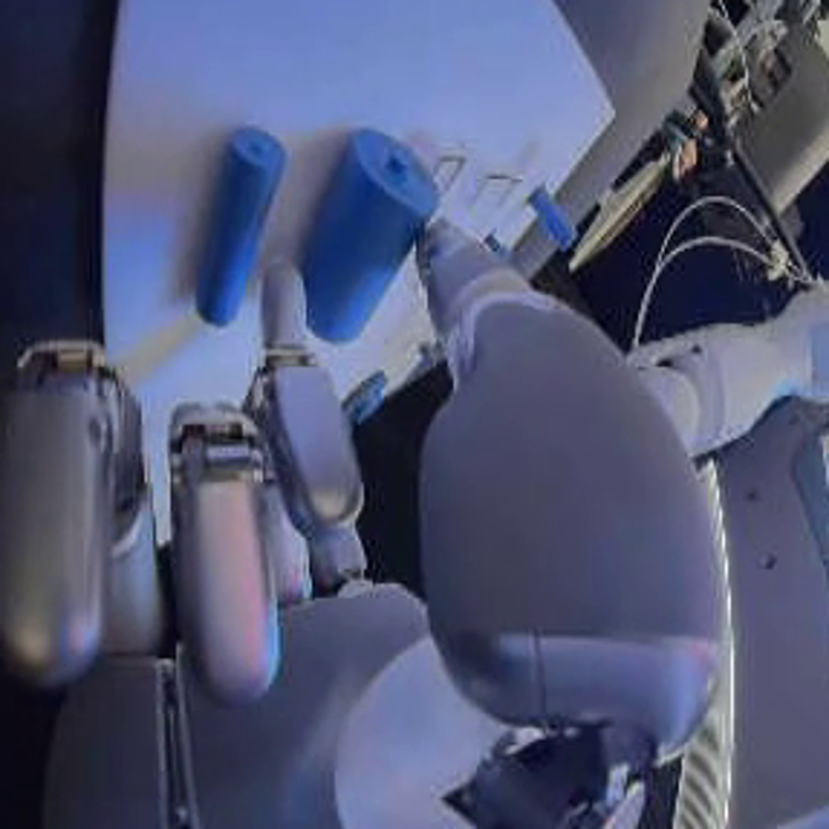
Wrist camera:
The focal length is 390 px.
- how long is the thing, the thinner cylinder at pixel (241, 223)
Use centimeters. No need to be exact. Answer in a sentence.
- It comes to about 5 centimeters.
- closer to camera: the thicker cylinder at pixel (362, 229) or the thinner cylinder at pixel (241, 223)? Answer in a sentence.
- The thinner cylinder is closer to the camera.
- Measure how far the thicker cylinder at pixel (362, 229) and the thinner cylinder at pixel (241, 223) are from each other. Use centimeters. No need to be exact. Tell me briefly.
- Just about 4 centimeters.
